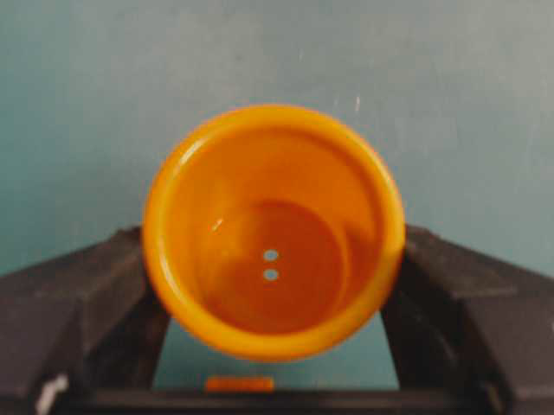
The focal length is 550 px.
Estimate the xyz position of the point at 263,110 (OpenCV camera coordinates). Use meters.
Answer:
(-0.001, -0.021, 0.124)

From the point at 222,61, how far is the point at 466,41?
0.117m

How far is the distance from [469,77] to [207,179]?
168 millimetres

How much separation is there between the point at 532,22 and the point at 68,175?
22.8 cm

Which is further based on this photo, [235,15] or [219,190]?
[235,15]

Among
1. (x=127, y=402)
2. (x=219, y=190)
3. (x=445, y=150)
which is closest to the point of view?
(x=127, y=402)

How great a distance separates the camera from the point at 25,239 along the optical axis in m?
0.222

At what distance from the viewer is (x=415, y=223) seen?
0.727ft

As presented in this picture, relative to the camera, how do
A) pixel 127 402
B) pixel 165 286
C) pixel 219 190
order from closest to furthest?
1. pixel 127 402
2. pixel 165 286
3. pixel 219 190

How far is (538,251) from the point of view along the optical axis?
21.5 centimetres

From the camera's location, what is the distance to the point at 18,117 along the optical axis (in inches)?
9.74

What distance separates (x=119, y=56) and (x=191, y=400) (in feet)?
0.723

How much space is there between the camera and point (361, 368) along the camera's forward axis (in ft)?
0.648

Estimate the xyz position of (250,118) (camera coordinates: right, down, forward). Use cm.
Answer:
(-0.4, -1.9, 12.4)

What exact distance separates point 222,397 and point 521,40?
0.249 meters

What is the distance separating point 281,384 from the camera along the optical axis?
0.647 feet

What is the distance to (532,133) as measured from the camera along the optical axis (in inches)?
9.39

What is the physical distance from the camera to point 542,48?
0.258 m

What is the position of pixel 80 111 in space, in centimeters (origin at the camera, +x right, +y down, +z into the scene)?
(-8.4, -4.2, 24.8)

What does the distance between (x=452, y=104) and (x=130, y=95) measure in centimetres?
14.5

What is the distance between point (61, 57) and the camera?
0.263 metres

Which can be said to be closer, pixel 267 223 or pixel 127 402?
pixel 127 402
